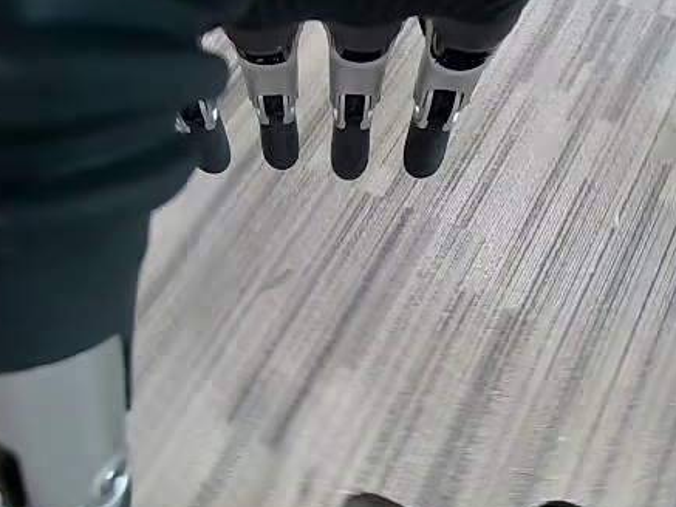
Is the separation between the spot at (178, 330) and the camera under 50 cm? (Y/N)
N.
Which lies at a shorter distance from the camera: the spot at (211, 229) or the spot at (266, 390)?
spot at (266, 390)
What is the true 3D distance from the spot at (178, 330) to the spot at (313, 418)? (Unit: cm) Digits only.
24.6
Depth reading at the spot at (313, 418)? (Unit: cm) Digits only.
61.1
